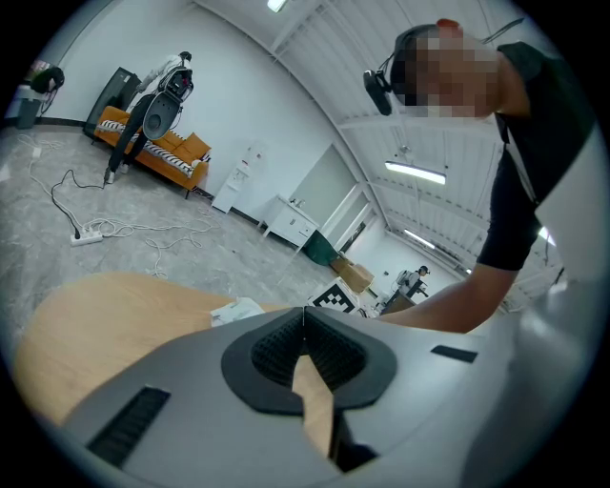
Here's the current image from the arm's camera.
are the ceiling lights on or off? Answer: switched on
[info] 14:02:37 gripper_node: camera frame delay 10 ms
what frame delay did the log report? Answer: the log reported a camera frame delay of 10 ms.
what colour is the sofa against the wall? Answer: the sofa is orange.
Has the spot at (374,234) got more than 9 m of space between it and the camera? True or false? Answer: False
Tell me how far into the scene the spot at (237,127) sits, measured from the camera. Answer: Approximately 1.9 m
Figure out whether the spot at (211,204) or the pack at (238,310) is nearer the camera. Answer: The pack at (238,310)
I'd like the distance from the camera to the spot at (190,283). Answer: Approximately 0.8 m
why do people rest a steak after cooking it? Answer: resting it lets the juices settle so fewer run out when you cut it.
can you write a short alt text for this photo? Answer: a fisheye view from a gripper over a table, with a person leaning in close and others working in a large room.
